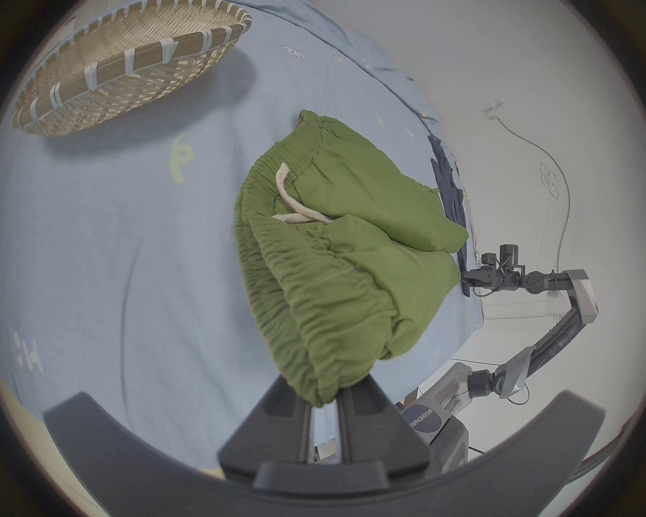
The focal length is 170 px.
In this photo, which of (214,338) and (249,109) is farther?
(249,109)

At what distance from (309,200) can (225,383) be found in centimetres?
16.5

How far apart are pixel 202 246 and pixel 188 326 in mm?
59

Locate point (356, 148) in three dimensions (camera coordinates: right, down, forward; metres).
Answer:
(0.041, -0.138, 0.194)

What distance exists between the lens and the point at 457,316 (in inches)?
17.18

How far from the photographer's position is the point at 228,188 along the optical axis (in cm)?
13.0

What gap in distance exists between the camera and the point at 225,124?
0.13 metres

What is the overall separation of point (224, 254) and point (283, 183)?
73 mm

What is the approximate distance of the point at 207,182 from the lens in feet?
0.40

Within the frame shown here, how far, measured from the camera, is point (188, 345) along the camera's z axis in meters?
0.10

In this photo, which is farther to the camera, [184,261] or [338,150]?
[338,150]

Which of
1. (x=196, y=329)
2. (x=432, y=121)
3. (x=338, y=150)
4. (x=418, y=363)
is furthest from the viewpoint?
(x=432, y=121)

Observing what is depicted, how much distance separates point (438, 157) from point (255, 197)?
0.81 m

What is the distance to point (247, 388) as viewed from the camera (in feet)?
0.37

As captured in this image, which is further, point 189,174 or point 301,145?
point 301,145

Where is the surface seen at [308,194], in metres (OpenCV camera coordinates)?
(-0.013, -0.056, 0.147)

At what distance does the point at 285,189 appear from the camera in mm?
139

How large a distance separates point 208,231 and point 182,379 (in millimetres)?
112

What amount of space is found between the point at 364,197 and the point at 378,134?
0.806 feet

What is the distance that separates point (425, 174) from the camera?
439mm

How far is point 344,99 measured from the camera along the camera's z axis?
263 mm

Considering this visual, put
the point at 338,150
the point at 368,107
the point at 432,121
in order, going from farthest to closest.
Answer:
the point at 432,121 > the point at 368,107 > the point at 338,150

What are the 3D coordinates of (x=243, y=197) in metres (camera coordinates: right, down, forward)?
(-0.060, -0.046, 0.119)
